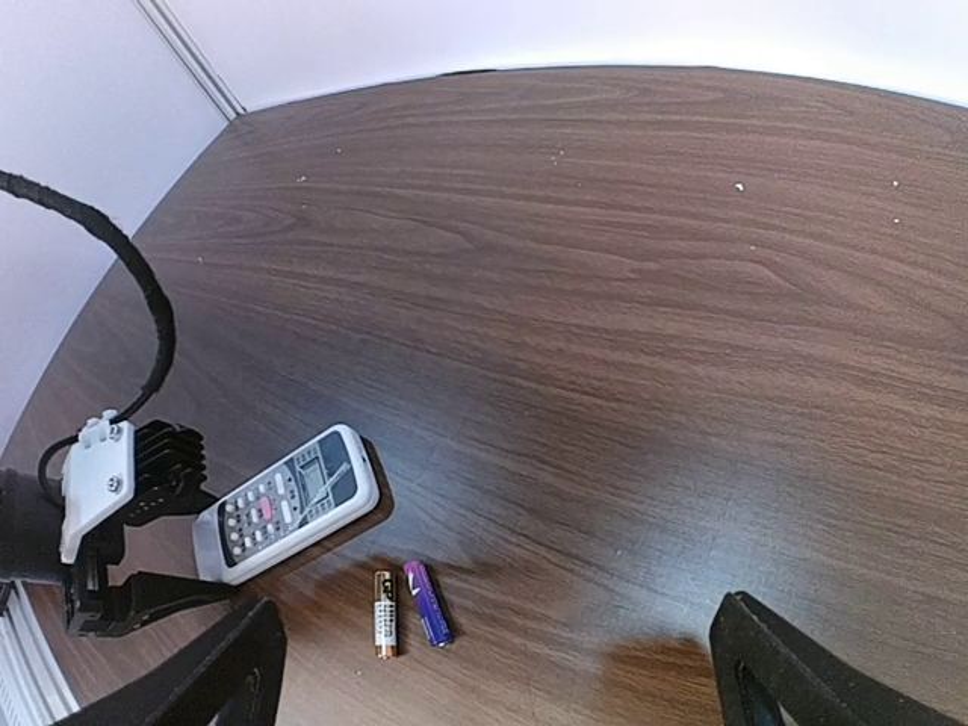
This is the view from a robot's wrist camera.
> For the remote and the blue-purple battery at (x=418, y=578), which is closer to the gripper's fingertips?
The blue-purple battery
> If the small gold-brown cylindrical battery at (x=384, y=586) had to go to where the blue-purple battery at (x=418, y=578) is, what would the move be in the camera's left/right, up/down and forward/back directions?
Right 1.7 centimeters; up 0.7 centimeters; back 0.4 centimeters
